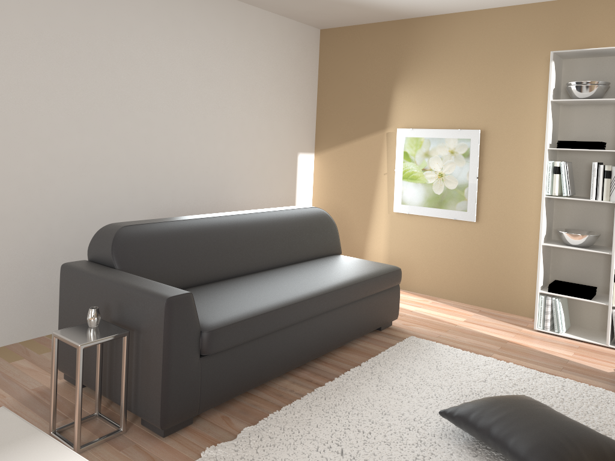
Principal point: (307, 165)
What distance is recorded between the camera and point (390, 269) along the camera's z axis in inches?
153

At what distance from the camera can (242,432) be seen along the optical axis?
2410mm

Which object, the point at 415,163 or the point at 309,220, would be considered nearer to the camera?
the point at 309,220

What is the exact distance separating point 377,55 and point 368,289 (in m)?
2.61

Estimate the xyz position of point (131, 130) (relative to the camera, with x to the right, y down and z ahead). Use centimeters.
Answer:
(-132, -26, 396)

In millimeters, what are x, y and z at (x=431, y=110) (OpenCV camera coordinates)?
(1162, -510, 4953)

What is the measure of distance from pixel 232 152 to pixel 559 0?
3029 mm

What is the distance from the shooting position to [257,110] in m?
5.03

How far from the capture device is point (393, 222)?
5.19m

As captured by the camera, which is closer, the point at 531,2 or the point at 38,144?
the point at 38,144

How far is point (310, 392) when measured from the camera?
9.44 feet

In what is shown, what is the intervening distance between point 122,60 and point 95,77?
0.84ft

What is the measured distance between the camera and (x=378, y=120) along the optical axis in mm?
5301

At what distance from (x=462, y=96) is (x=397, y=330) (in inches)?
85.0

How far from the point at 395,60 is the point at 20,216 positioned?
3518mm

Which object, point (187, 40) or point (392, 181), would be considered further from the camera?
point (392, 181)

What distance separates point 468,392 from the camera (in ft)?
9.47

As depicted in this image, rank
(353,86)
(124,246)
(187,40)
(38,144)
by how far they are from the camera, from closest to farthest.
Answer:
(124,246)
(38,144)
(187,40)
(353,86)

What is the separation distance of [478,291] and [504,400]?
7.68 ft

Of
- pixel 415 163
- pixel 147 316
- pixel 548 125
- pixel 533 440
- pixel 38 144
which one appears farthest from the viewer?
pixel 415 163

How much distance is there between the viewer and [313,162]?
578 cm

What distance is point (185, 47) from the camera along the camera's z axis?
4.32 metres

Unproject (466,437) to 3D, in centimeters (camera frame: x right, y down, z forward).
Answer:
(73, 125, 244)
